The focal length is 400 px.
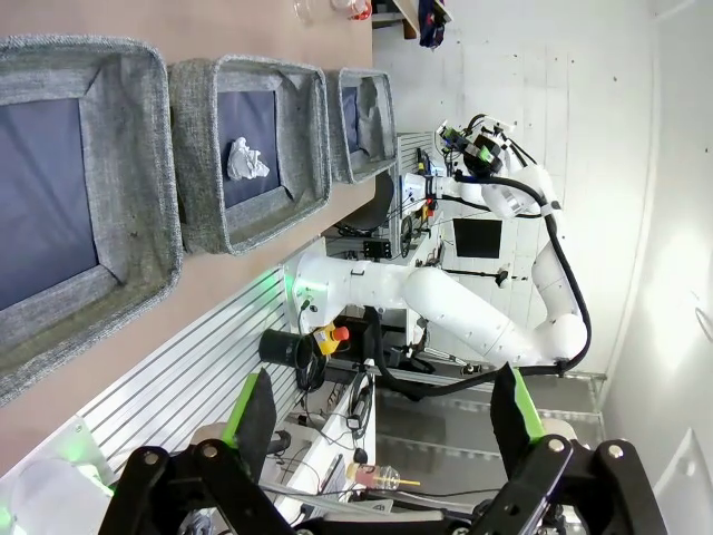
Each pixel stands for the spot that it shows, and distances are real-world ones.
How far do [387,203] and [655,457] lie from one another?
2771mm

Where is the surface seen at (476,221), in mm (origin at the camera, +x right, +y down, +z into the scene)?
(842, -378, 2855)

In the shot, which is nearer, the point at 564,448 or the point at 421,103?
the point at 564,448

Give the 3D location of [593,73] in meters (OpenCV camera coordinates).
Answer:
(1.925, -1.657, 2.668)

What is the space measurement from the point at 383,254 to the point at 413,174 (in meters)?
0.453

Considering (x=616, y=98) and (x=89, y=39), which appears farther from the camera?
(x=616, y=98)

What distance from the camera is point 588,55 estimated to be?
2.618m

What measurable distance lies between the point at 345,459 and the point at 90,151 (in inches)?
45.62

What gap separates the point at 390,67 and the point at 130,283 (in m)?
3.430

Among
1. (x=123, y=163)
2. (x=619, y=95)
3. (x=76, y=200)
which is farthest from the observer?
(x=619, y=95)

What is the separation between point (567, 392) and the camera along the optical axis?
3.688m

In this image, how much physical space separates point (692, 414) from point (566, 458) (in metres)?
2.916

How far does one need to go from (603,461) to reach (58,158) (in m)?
0.403

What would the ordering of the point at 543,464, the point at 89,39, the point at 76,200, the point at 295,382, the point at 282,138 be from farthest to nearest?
the point at 295,382
the point at 282,138
the point at 76,200
the point at 89,39
the point at 543,464

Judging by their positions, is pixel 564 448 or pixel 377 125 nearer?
pixel 564 448

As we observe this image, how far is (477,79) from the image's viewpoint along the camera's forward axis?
3.040m

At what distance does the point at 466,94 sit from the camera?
3.116 m

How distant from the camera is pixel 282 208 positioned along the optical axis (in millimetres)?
637

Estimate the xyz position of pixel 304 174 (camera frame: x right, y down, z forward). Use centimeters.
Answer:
(-9.2, -16.2, 64.9)

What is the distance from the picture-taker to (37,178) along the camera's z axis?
254mm

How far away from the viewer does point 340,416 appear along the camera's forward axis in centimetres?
114.1

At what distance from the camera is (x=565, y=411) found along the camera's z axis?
3.503 metres

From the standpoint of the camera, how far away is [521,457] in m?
0.096
